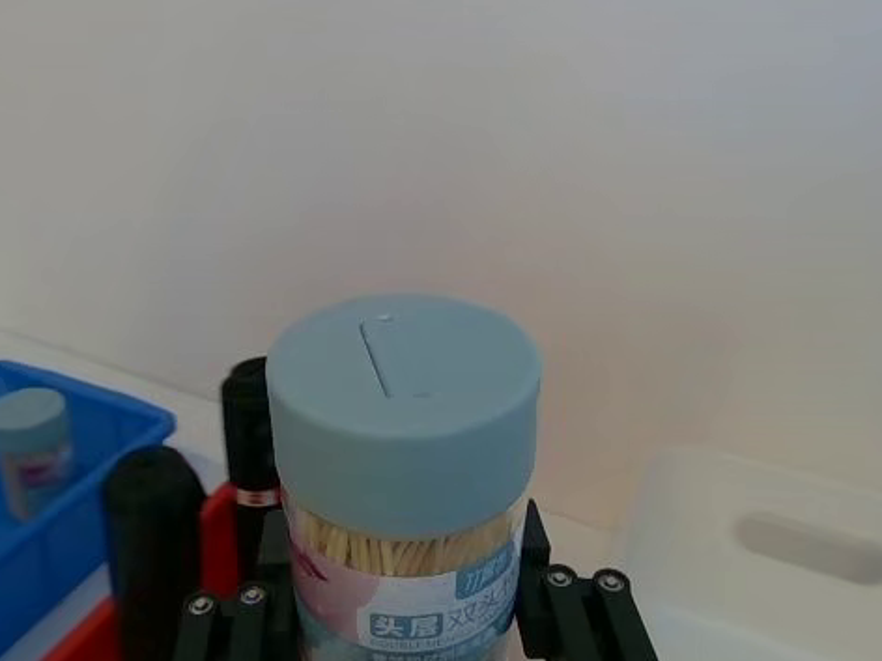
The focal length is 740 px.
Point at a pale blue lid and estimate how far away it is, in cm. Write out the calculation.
Location: (400, 394)
Opposite edges: (271, 417), (535, 417)
Span in the image = 535 - 271 = 264 px
True span ~ 4.2 cm
Depth = focal length * true span / span in the image = 740 * 4.2 / 264 = 11.8 cm
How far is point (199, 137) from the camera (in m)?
0.550
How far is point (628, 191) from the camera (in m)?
0.428
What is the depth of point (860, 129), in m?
0.366
